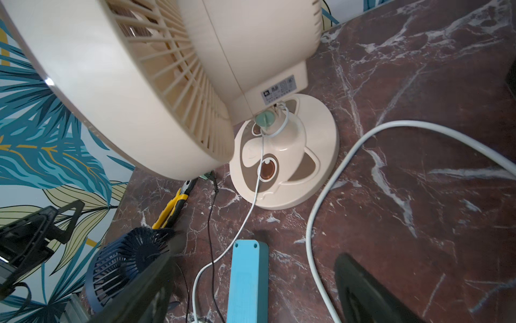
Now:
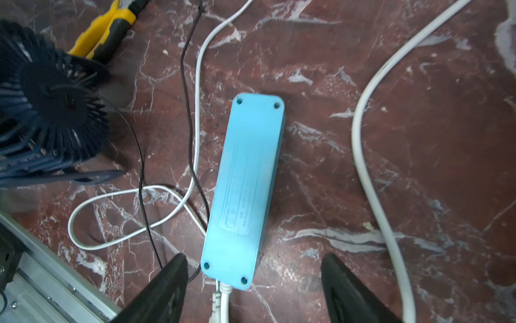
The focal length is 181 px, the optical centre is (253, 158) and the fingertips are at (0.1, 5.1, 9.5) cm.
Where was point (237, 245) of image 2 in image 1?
out of view
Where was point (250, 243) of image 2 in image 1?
out of view
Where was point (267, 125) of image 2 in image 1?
[251, 260]
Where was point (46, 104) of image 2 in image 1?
[143, 266]
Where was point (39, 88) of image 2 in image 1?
[142, 258]
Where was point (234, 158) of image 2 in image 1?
[236, 286]
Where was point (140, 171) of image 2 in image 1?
[188, 298]
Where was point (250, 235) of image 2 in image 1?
out of view
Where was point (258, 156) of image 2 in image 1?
[249, 282]
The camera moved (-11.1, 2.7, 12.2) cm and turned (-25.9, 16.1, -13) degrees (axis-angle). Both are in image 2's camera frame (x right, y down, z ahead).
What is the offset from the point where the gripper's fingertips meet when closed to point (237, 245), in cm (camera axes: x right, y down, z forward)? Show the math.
Match in image 1: out of view, so can't triangulate
Depth ≈ 16.0 cm
Right of the camera ≈ -1.4 cm
Down from the camera ≈ 7.1 cm
Offset = (right, down, depth) - fingertips = (-1.4, 7.1, 16.0) - (0.1, 5.1, 9.5) = (-1.5, 2.0, 6.5) cm
Would closing now pinch that exact spot? no
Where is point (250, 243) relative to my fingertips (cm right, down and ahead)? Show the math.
Match in image 1: out of view, so can't triangulate
Depth ≈ 15.8 cm
Right of the camera ≈ -0.3 cm
Down from the camera ≈ 6.9 cm
Offset = (right, down, depth) - fingertips = (-0.3, 6.9, 15.8) - (0.1, 5.1, 9.5) = (-0.4, 1.8, 6.3) cm
Would closing now pinch that exact spot? no
